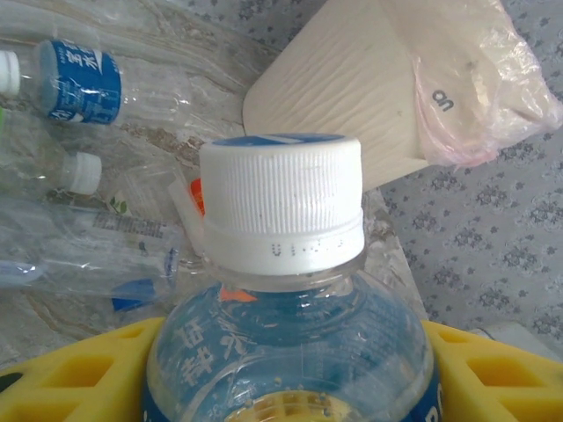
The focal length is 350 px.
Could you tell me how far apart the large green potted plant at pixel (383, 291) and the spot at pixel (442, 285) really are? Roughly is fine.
The camera can't see the large green potted plant from here.
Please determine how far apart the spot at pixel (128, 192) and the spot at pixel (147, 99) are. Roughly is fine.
9 cm
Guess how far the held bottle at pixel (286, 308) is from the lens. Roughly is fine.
7 cm
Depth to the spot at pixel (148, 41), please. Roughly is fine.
41 cm
